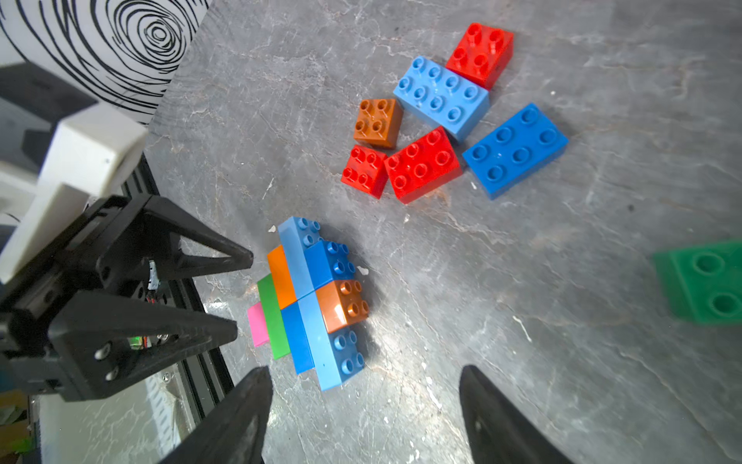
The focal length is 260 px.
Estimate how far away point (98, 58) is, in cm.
42.4
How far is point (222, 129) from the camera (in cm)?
34.2
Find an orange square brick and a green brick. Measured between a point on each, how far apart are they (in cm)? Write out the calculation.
Orange square brick: pixel (380, 113), depth ~ 20.8 cm
Green brick: pixel (266, 289), depth ~ 22.6 cm
Difference across the image ~ 16.6 cm
Depth difference = 22.6 - 20.8 = 1.8 cm
Distance = sqrt(difference across the image**2 + depth difference**2) = sqrt(16.6**2 + 1.8**2) = 16.7 cm
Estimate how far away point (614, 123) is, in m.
0.152
